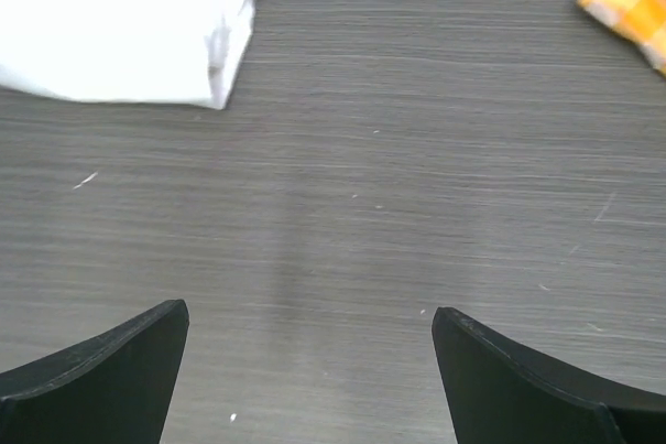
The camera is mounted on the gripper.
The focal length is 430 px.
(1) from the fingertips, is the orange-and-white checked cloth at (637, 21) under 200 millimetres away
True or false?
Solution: False.
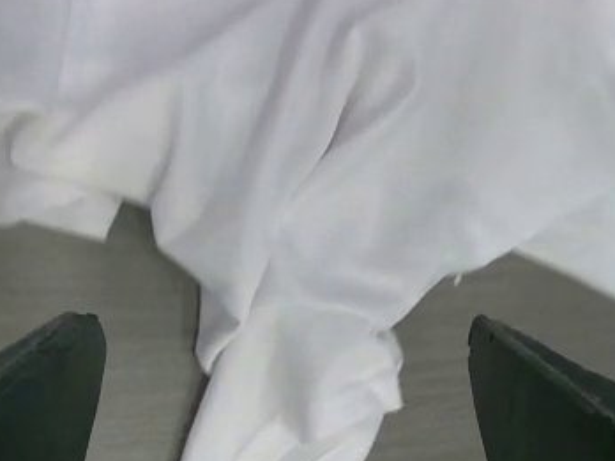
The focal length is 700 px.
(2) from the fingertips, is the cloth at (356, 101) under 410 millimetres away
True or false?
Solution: True.
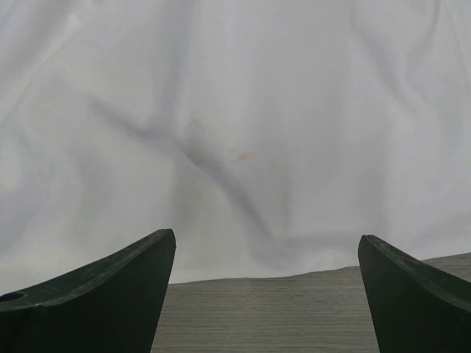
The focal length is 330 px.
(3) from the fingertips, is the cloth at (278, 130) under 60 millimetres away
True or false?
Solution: False.
